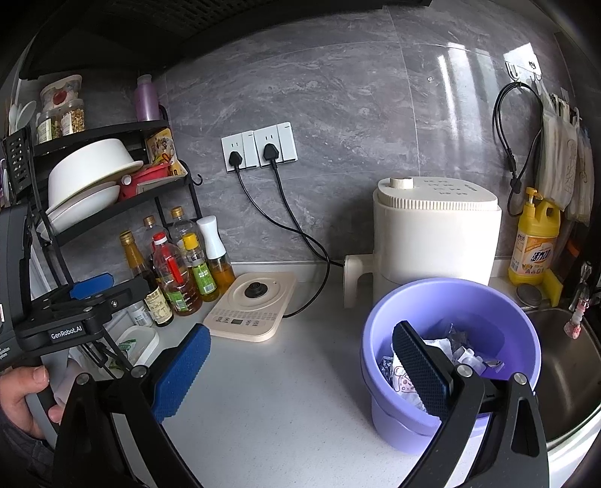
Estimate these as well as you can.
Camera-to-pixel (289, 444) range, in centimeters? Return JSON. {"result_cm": 23.7}
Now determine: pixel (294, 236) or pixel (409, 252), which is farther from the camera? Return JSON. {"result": "pixel (294, 236)"}
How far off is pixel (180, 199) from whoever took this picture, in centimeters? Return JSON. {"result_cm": 57.7}
